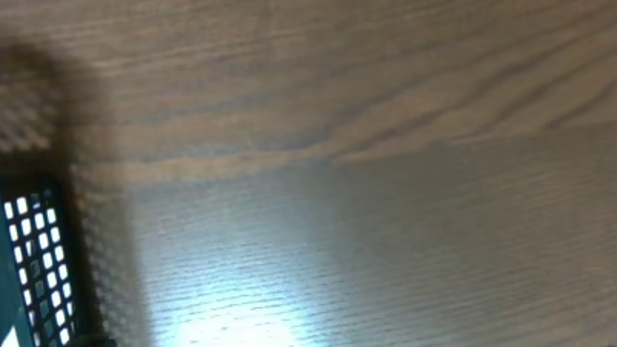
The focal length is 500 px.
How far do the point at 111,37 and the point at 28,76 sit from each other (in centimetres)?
5.9

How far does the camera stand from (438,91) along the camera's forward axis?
323 mm

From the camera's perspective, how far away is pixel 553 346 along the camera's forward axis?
342 mm

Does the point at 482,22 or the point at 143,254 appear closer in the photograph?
the point at 482,22

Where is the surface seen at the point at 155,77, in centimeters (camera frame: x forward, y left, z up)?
(33.1, 9.7, 6.1)

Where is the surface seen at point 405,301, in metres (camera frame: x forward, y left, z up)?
(0.343, -0.069, -0.090)

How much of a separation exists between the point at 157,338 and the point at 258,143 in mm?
156

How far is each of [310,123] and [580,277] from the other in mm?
218

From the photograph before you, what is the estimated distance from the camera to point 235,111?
1.087 ft

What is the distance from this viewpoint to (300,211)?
33.8cm

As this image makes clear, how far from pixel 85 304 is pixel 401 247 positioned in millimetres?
223

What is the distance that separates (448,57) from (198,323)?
248 millimetres

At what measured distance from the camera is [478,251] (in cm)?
33.5

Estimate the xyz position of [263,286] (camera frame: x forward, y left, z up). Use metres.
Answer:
(0.346, 0.031, -0.078)

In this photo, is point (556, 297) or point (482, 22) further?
point (556, 297)

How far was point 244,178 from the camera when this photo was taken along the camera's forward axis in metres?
0.34

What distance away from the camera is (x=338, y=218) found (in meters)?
0.34

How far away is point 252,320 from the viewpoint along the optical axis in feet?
1.15

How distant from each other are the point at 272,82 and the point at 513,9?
0.16 m

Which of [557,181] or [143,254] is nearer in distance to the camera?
[557,181]

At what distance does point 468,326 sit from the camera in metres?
0.34
